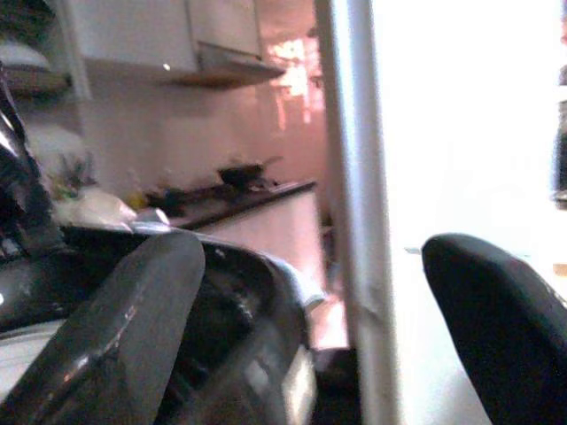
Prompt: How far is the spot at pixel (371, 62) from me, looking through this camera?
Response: Around 0.369 m.

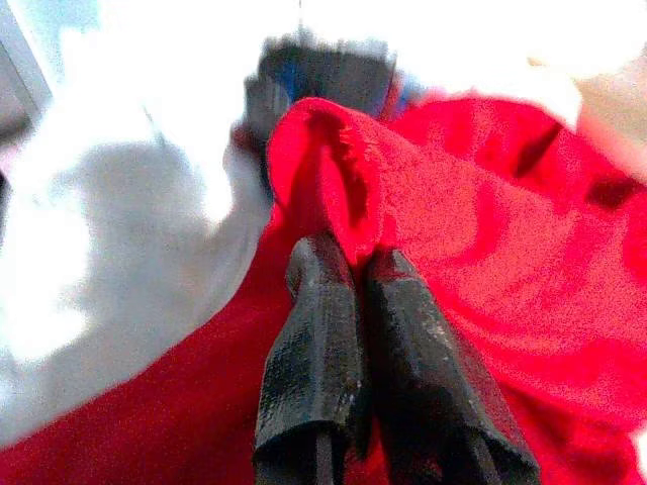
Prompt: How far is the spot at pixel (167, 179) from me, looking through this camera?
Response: Around 0.194 m.

